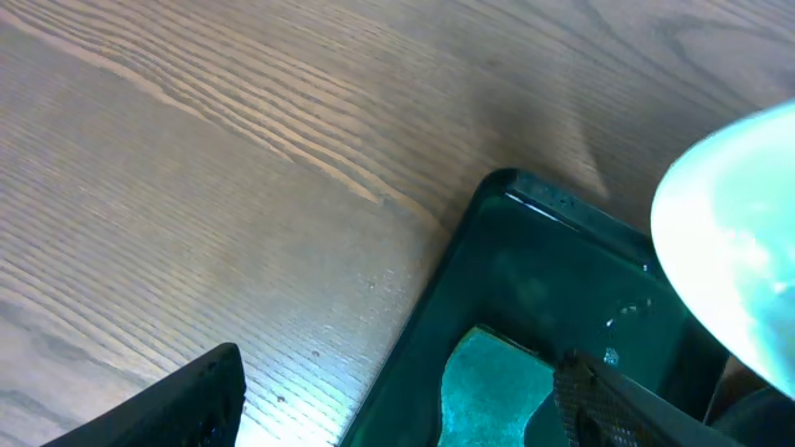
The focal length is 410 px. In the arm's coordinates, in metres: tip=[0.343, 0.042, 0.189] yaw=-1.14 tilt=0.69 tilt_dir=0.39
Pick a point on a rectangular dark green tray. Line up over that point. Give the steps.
Rectangular dark green tray: at (522, 272)
Spot straight below the gripper: (389, 335)
Error right in the image ≈ 0.098 m
Error up in the image ≈ 0.046 m
Image right, in the arm's axes = (cos(yaw), sin(yaw)) = (cos(-1.14), sin(-1.14)) = (0.418, -0.909)
Image up, in the arm's axes = (-sin(yaw), cos(yaw)) = (0.909, 0.418)
Move = error right * image right + error up * image up = 0.098 * (0.418, -0.909) + 0.046 * (0.909, 0.418) = (0.083, -0.070) m
Goal = tip + move = (0.343, 0.042) + (0.083, -0.070) = (0.426, -0.028) m
Length of the move = sqrt(0.083^2 + (-0.070)^2) = 0.109 m
Lined up to begin with (within 0.02 m)? 0.109 >= 0.02, so no
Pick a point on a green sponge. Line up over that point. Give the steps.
Green sponge: at (497, 385)
Spot straight below the gripper: (389, 335)
Error right in the image ≈ 0.069 m
Error up in the image ≈ -0.030 m
Image right, in the arm's axes = (cos(yaw), sin(yaw)) = (cos(-1.14), sin(-1.14)) = (0.418, -0.909)
Image up, in the arm's axes = (-sin(yaw), cos(yaw)) = (0.909, 0.418)
Move = error right * image right + error up * image up = 0.069 * (0.418, -0.909) + (-0.030) * (0.909, 0.418) = (0.002, -0.075) m
Goal = tip + move = (0.343, 0.042) + (0.002, -0.075) = (0.345, -0.033) m
Length of the move = sqrt(0.002^2 + (-0.075)^2) = 0.075 m
Lined up to begin with (within 0.02 m)? 0.075 >= 0.02, so no
